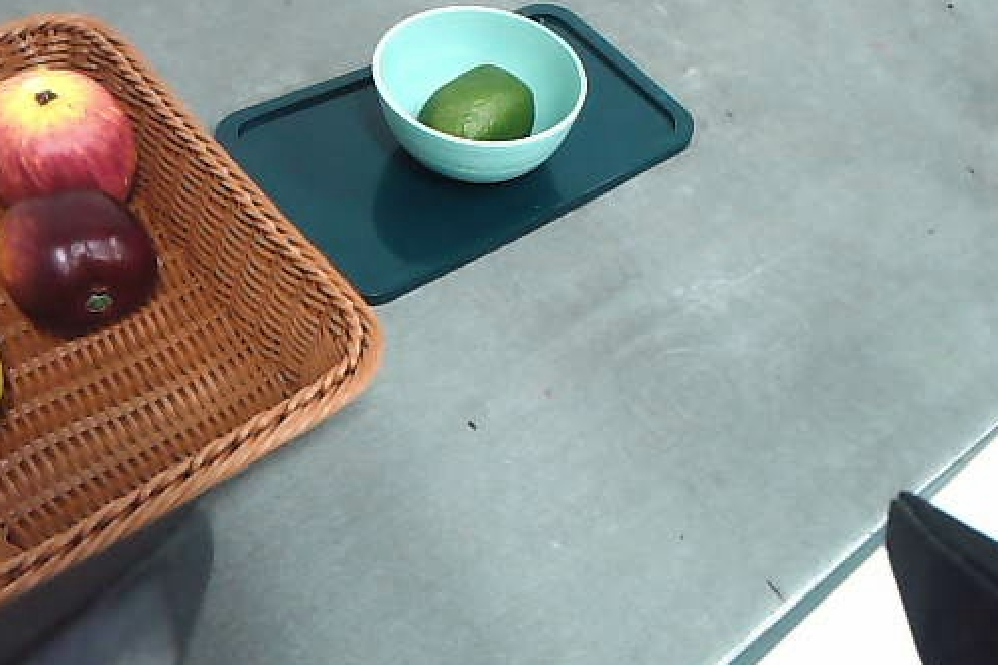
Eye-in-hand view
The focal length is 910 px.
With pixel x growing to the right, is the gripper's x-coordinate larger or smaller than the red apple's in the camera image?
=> Larger
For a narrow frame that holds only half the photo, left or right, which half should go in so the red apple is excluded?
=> Right
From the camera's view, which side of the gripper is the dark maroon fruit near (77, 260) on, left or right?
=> Left
